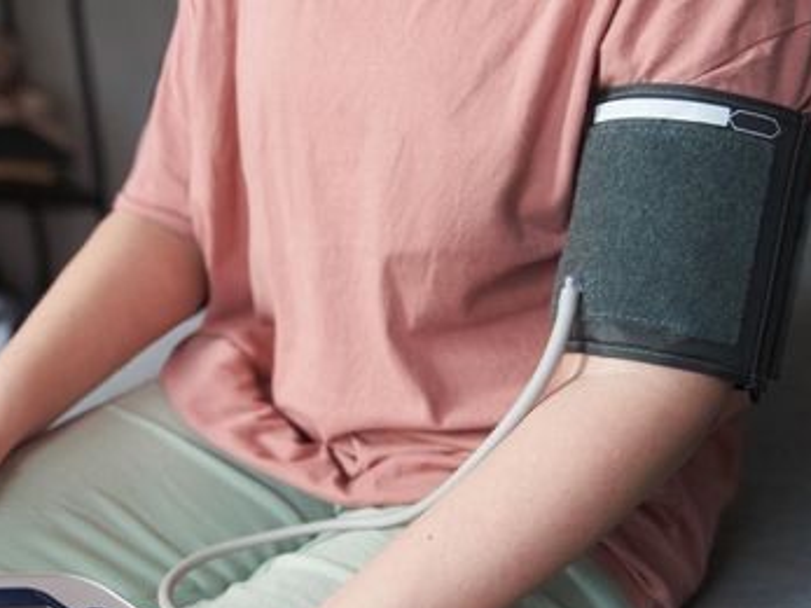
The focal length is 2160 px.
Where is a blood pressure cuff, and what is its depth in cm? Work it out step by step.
Position in the image: (690, 230)
Edges: (681, 368), (697, 90)
Apparent span = √((697 − 681)² + (368 − 90)²) = 278 px
Physical span ≈ 12.4 cm
Distance from the camera = focal length × physical span / apparent span = 2160 × 12.4 / 278 = 96.3 cm
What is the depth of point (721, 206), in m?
0.954
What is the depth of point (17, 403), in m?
1.174
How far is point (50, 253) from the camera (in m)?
2.646
